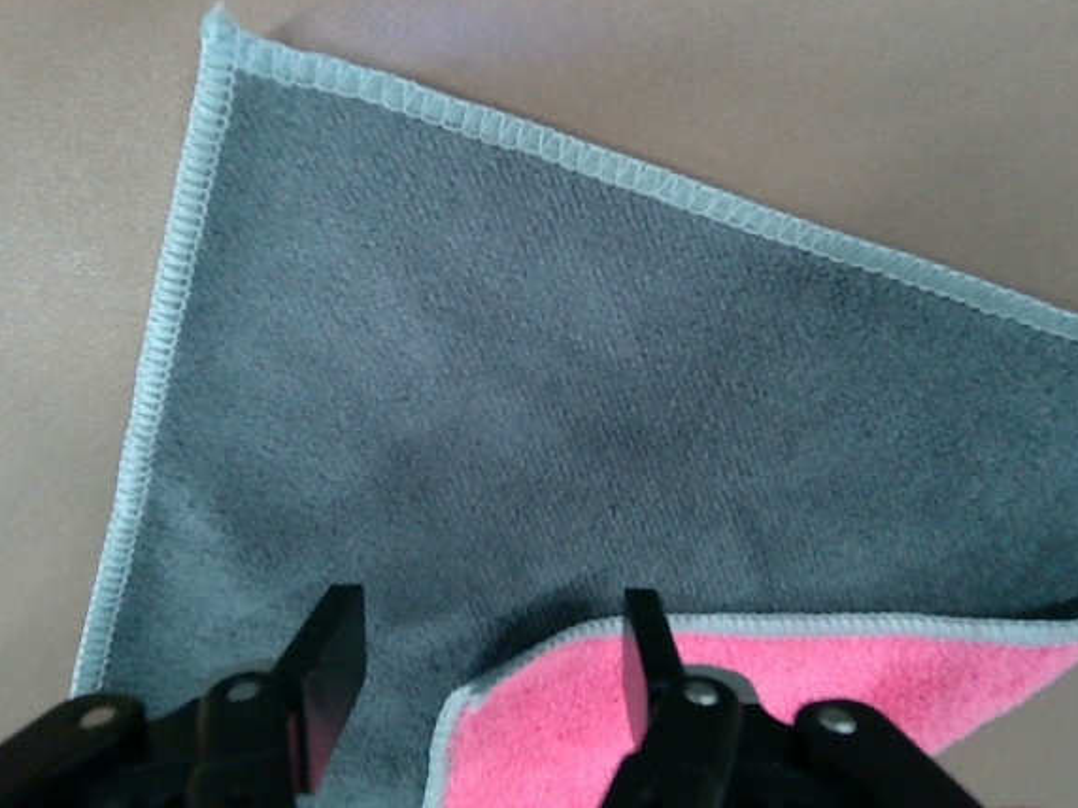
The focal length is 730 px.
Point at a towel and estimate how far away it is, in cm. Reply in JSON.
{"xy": [486, 369], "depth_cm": 15.3}
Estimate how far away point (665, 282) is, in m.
0.151
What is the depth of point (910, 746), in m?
0.099
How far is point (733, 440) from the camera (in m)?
0.162
